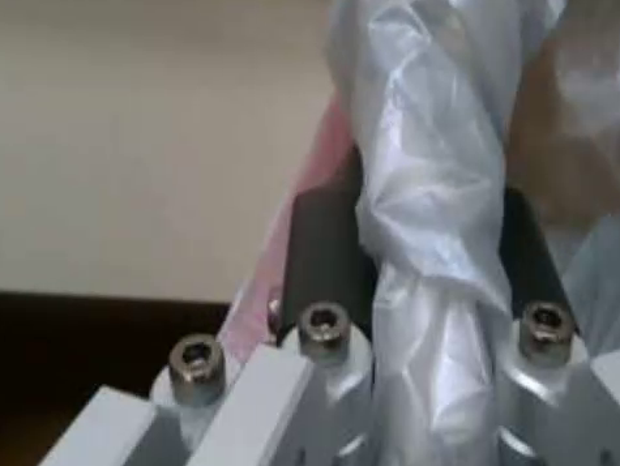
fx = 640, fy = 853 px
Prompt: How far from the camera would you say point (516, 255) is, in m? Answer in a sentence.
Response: In camera coordinates, point (516, 255) has a depth of 0.11 metres.

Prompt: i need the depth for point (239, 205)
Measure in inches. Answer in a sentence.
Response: The estimated depth of point (239, 205) from the camera is 12 inches.

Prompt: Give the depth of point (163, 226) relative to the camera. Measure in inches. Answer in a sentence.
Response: The depth of point (163, 226) is 12 inches.

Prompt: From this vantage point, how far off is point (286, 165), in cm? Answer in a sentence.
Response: Point (286, 165) appears at a camera distance of 31 centimetres.

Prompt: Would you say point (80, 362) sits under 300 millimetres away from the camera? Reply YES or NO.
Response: NO

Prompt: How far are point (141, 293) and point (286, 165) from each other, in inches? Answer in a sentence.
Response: The distance from point (141, 293) to point (286, 165) is 3 inches.

